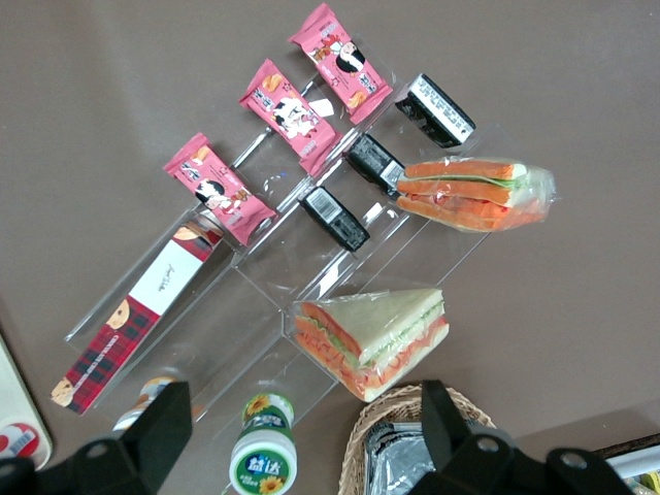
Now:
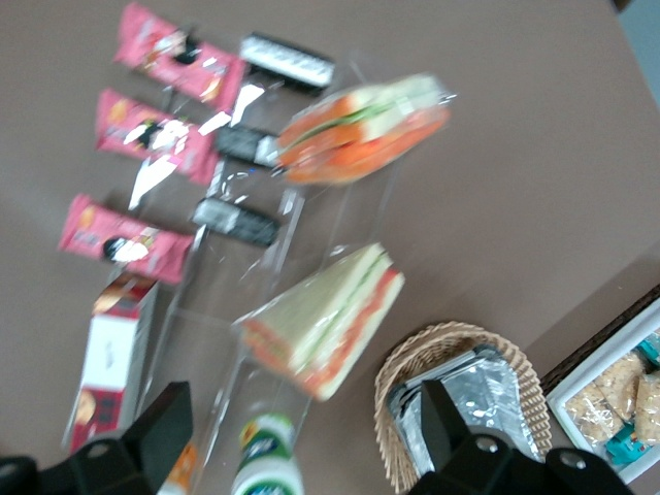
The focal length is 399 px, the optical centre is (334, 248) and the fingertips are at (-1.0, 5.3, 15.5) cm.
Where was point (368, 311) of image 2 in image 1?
[418, 344]
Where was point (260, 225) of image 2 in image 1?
[353, 230]
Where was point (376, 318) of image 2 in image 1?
[422, 353]
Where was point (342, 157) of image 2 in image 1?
[477, 209]
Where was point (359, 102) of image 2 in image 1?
[514, 174]
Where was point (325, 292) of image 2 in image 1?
[393, 311]
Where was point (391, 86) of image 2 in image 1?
[532, 171]
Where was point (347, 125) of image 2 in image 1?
[494, 187]
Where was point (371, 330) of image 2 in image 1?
[416, 361]
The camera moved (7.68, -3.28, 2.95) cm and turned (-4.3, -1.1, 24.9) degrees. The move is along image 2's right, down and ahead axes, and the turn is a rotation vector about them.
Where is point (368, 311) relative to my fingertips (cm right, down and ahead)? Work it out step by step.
Same point in image 1: (418, 344)
Lens distortion: small
With the camera's turn undone = (418, 344) rotated by (4.3, 1.1, -24.9) degrees = (451, 269)
Parallax in x = 451 - 368 = 83 px
Pixels from centre = 451 - 334 = 117 px
Depth = (focal length * move right - pixels from centre * move ahead) / parallax = (399 * 7.68 - 117 * 2.95) / 83 = (3064.32 - 345.15) / 83 = 2719.17 / 83 = 32.8 cm
Right of the camera = (x - centre x) * depth / focal length = (368 - 334) * 32.8 / 399 = 2.8 cm
Down from the camera = (y - centre y) * depth / focal length = (311 - 248) * 32.8 / 399 = 5.2 cm
From the fingertips = (right, down, depth) - fingertips = (2.8, 5.2, 32.8) - (-1.0, 5.3, 15.5) = (3.8, -0.1, 17.3) cm
Between the fingers? no
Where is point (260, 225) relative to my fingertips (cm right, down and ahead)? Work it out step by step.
Same point in image 1: (353, 230)
Lens distortion: small
With the camera's turn undone = (353, 230) rotated by (4.3, 1.1, -24.9) degrees = (345, 193)
Parallax in x = 345 - 260 = 85 px
Pixels from centre = 345 - 334 = 11 px
Depth = (focal length * move right - pixels from centre * move ahead) / parallax = (399 * 7.68 - 11 * 2.95) / 85 = (3064.32 - 32.45) / 85 = 3031.87 / 85 = 35.7 cm
Right of the camera = (x - centre x) * depth / focal length = (260 - 334) * 35.7 / 399 = -6.6 cm
Down from the camera = (y - centre y) * depth / focal length = (225 - 248) * 35.7 / 399 = -2.1 cm
From the fingertips = (right, down, depth) - fingertips = (-6.6, -2.1, 35.7) - (-1.0, 5.3, 15.5) = (-5.6, -7.4, 20.2) cm
Between the fingers? no
